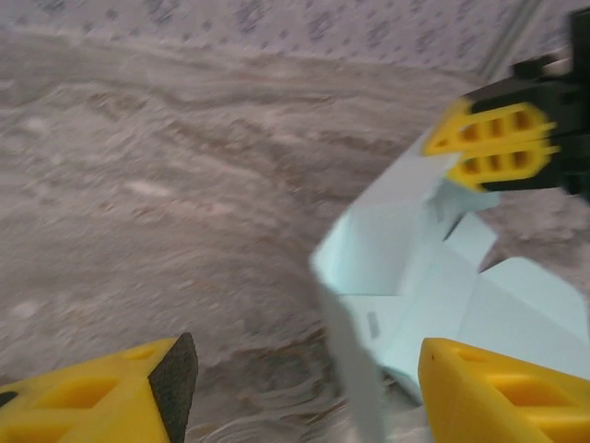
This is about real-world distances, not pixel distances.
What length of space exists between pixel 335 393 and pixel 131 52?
415 millimetres

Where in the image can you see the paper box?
(415, 278)

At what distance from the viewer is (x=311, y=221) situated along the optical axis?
29.9 centimetres

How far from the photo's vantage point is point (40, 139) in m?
0.279

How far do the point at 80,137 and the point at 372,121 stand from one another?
0.321m

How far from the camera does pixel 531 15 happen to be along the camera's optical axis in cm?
68.6

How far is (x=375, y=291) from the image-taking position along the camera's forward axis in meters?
0.152

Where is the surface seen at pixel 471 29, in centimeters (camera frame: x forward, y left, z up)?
(69.1, -33.2, 37.1)

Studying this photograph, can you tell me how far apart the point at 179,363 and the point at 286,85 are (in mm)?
426

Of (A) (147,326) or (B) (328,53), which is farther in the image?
(B) (328,53)

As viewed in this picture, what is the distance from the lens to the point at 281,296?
242 millimetres

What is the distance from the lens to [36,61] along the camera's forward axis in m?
0.349

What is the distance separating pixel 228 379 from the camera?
19.6 cm

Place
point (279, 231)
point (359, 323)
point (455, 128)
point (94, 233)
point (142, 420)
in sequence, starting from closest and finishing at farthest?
point (142, 420) < point (359, 323) < point (455, 128) < point (94, 233) < point (279, 231)

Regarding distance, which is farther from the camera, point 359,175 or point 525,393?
point 359,175

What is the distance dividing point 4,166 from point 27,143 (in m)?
0.030

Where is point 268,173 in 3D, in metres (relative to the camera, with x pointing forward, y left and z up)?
(0.328, 0.028, 0.044)

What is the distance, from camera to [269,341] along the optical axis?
218 mm
